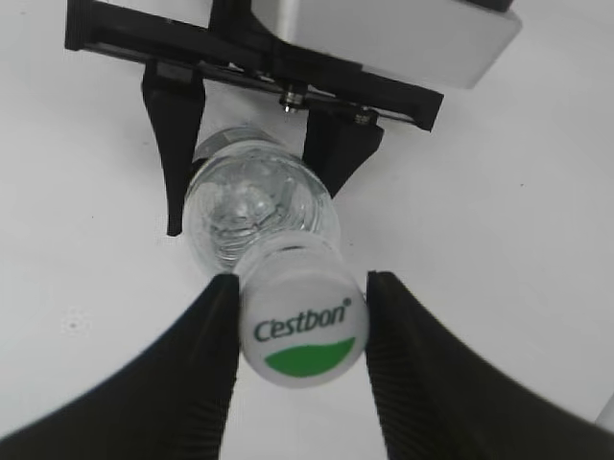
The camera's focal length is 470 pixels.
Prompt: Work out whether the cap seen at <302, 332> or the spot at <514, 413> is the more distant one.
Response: The cap seen at <302, 332> lies farther out.

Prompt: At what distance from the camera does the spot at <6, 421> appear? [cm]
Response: Looks like 28.0 centimetres.

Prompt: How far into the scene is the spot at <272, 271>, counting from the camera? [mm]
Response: Estimated at 105 millimetres.

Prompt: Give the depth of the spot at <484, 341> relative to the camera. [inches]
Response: 13.5 inches or so.

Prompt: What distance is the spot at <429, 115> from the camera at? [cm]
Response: I'd estimate 22.4 centimetres.

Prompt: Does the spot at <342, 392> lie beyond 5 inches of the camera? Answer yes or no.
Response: yes

